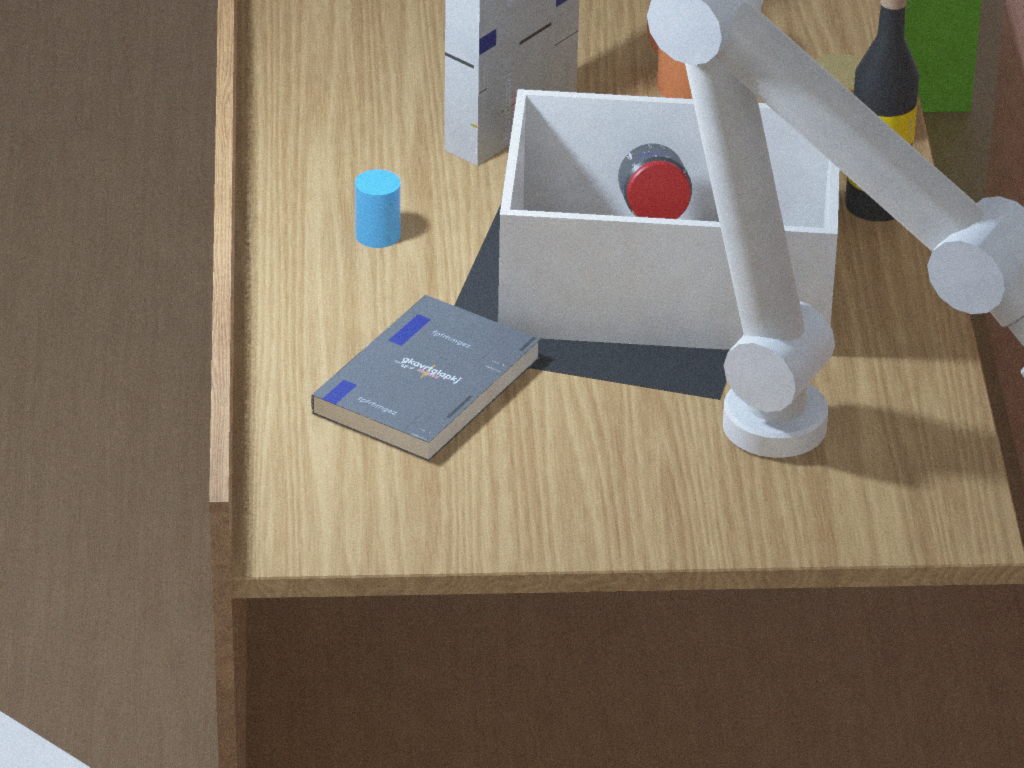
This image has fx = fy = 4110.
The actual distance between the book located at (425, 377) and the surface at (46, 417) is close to one hundred fourteen centimetres.
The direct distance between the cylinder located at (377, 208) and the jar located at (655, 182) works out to thirty-four centimetres.
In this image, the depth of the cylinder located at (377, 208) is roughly four hundred eighty-three centimetres.
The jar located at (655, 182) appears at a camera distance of four hundred seventy-four centimetres.
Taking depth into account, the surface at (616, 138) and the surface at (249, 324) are forty-nine centimetres apart.
